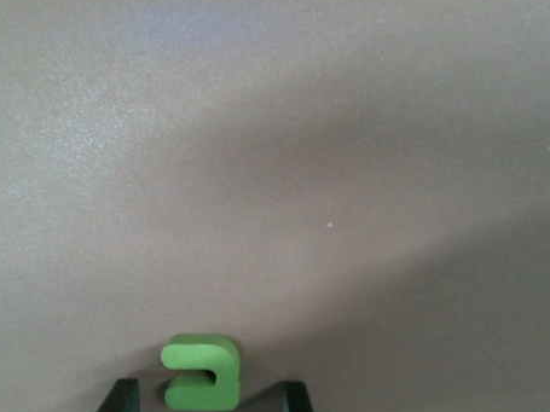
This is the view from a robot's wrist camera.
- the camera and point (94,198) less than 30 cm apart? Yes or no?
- Yes
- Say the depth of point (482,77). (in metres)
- 0.138 m
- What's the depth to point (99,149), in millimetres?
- 140 mm
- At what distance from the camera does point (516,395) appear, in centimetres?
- 15.2 cm
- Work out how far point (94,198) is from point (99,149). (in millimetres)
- 15 mm
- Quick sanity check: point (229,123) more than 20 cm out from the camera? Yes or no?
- No
